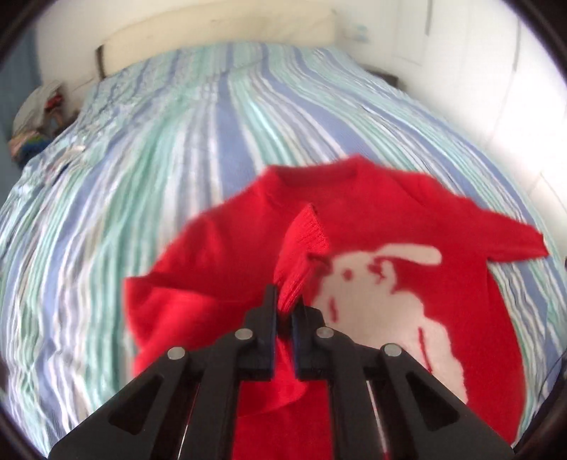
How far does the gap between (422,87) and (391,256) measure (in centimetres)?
167.7

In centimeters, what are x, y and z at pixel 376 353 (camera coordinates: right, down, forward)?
(3.6, 4.4, 6.7)

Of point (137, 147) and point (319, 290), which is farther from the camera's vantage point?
point (137, 147)

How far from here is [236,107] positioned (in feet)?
1.571

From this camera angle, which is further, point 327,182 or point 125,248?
point 327,182

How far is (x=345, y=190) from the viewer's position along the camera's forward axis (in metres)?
0.261

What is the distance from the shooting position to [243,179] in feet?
0.905

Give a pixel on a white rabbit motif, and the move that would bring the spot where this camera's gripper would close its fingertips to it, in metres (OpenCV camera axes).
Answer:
(383, 294), offset (0.096, 0.021, 0.053)

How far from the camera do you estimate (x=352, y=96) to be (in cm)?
55.2

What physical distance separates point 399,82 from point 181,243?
197.2 cm

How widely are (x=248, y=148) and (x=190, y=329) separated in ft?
0.927

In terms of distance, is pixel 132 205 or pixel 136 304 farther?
pixel 132 205

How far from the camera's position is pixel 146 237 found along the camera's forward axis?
21.8 cm

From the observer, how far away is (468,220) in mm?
225

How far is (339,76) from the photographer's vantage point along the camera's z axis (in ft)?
2.425

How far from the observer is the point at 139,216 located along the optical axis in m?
0.238

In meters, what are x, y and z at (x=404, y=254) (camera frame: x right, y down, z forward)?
(0.135, 0.022, 0.210)

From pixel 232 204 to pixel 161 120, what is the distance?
0.418m
